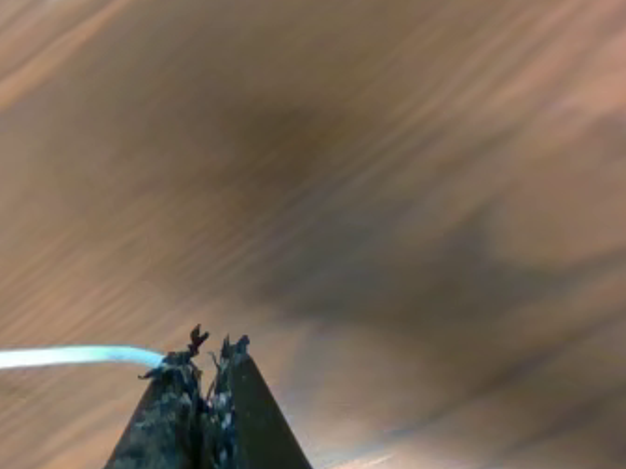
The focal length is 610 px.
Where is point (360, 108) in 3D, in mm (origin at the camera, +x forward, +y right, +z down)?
(261, 19, -53)

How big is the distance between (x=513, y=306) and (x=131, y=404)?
0.15m

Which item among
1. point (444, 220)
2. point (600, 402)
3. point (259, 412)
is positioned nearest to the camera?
point (259, 412)

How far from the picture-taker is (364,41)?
0.878 feet

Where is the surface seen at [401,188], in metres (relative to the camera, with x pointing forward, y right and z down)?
(0.250, 0.034, -0.019)

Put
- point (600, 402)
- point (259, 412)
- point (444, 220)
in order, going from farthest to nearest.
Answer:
point (444, 220)
point (600, 402)
point (259, 412)

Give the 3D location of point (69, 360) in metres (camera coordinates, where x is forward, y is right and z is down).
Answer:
(0.252, -0.105, 0.055)

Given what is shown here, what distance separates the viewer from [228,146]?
26.5cm

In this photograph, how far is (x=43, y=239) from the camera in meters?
0.27

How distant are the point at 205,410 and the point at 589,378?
0.18 metres

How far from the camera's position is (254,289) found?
0.25 metres

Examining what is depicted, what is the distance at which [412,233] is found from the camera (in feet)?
0.81

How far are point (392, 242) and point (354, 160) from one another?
3.7cm

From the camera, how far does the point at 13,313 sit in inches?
10.24

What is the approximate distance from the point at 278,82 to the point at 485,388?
0.484 ft

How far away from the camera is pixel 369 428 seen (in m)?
0.23

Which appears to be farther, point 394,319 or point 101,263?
point 101,263

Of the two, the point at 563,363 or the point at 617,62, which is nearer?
the point at 563,363

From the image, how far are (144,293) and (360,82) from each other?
130 millimetres

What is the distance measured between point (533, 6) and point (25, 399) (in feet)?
0.89

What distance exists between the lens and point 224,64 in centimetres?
27.5

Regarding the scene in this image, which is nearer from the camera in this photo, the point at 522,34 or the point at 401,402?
the point at 401,402

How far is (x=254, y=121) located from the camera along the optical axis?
26.6 centimetres
